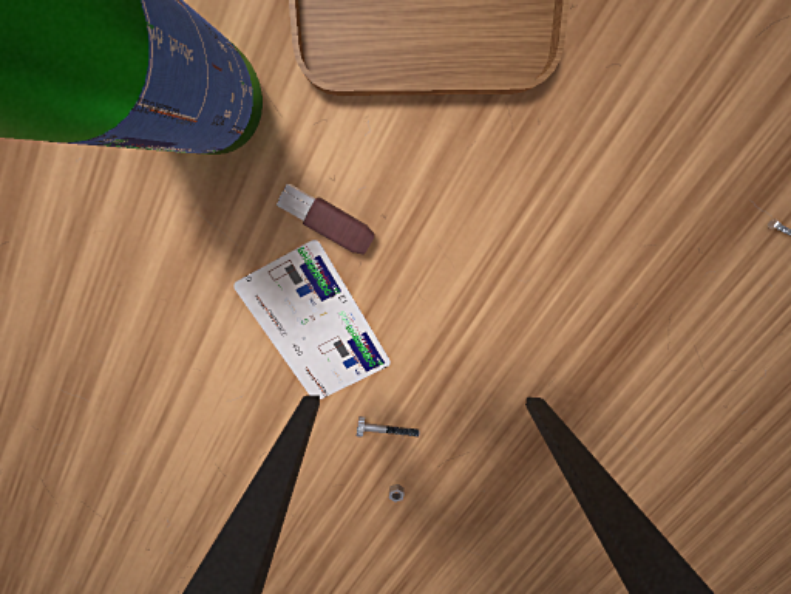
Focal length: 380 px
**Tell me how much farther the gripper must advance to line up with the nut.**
Approx. 3.6 inches

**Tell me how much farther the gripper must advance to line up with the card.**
Approx. 3.5 inches

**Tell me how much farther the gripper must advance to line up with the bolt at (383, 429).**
Approx. 3.3 inches

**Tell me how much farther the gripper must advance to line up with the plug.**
Approx. 3.1 inches

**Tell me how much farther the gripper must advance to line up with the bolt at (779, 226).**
Approx. 3.8 inches

